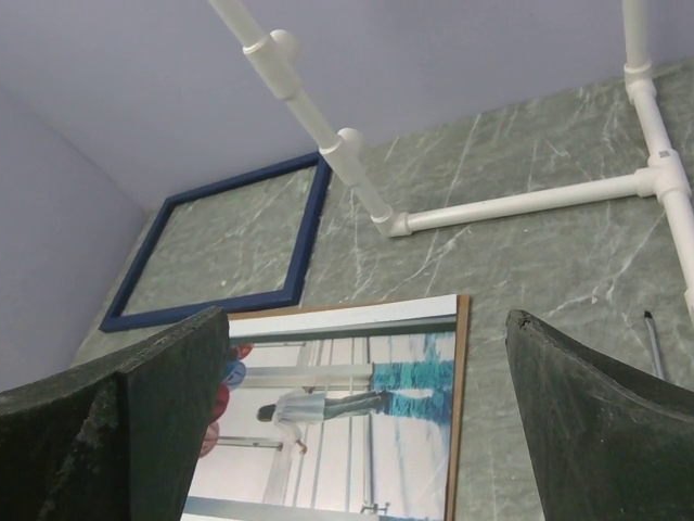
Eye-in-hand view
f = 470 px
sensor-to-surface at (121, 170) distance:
1.070 m
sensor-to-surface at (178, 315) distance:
0.835 m
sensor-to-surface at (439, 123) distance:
0.815 m
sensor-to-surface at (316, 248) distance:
0.777 m
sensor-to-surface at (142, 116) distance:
0.933 m
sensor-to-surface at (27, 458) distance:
0.070 m
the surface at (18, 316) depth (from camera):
0.883 m
